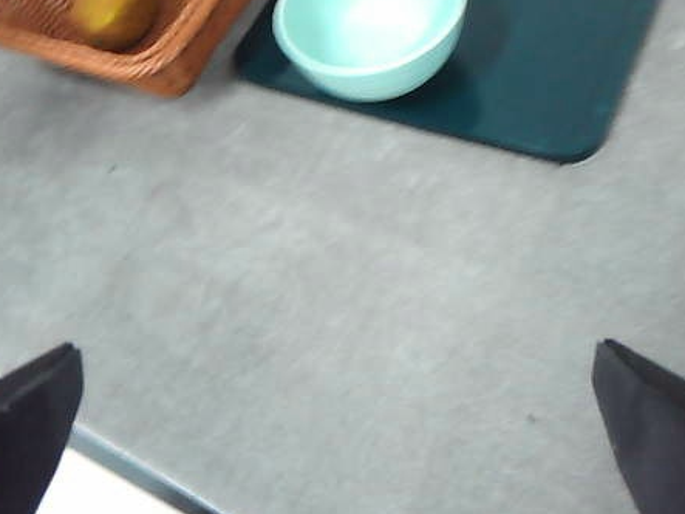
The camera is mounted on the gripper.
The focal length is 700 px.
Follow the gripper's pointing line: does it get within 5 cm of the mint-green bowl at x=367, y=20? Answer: Yes
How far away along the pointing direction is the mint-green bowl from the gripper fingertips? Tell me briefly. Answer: About 39.4 cm.
